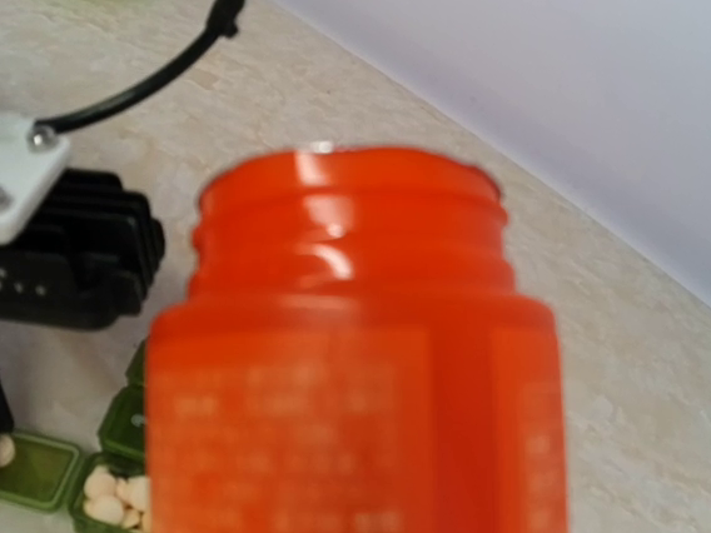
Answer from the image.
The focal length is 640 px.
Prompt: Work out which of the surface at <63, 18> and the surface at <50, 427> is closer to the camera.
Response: the surface at <50, 427>

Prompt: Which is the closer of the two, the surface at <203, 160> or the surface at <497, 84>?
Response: the surface at <203, 160>

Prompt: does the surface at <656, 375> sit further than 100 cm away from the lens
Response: no

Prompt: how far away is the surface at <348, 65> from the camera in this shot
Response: 59.5 cm

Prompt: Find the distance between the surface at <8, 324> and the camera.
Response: 26.4 cm

